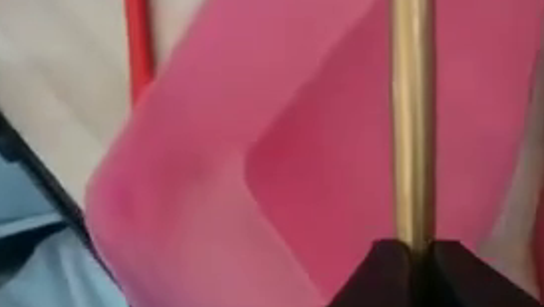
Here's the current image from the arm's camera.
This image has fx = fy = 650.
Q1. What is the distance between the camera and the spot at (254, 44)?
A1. 10.0 inches

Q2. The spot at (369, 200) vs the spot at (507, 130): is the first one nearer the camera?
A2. Nope

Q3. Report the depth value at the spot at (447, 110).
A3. 8.0 inches

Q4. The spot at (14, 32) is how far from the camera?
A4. 15.1 inches

